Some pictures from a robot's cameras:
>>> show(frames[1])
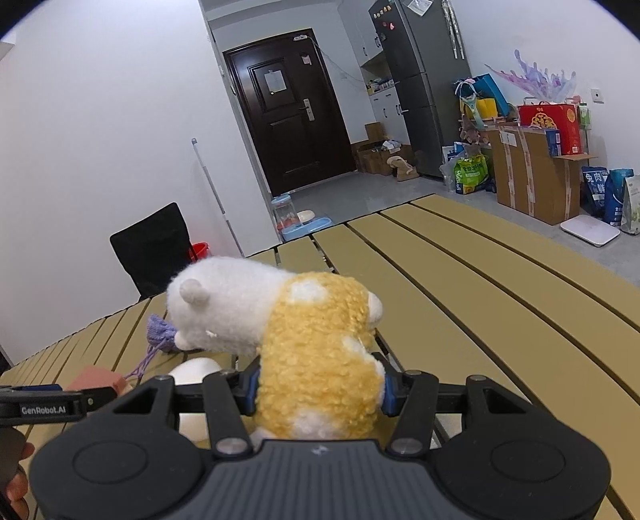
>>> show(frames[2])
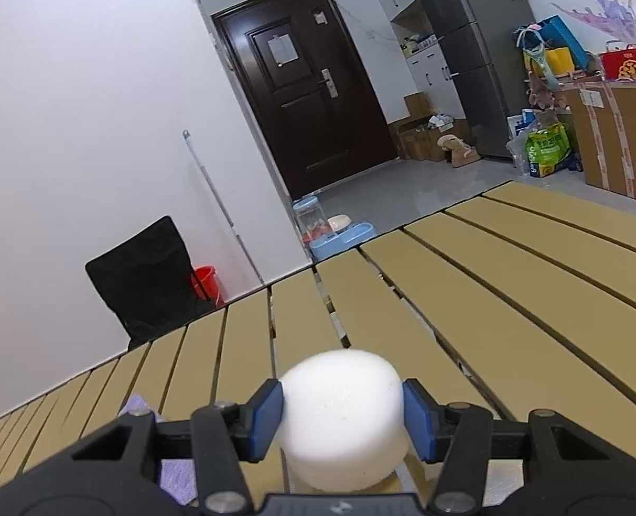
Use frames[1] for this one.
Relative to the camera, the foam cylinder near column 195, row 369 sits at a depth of twenty centimetres.
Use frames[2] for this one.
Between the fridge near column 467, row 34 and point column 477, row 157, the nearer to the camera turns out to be the fridge near column 467, row 34.
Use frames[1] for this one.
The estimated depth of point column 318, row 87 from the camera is three hundred fifteen centimetres.
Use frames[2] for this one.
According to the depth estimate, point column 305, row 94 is three hundred fifty-nine centimetres from the camera.
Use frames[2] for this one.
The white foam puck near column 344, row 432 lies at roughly twelve centimetres from the camera.
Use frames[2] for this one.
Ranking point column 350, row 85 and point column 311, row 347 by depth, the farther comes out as point column 350, row 85.
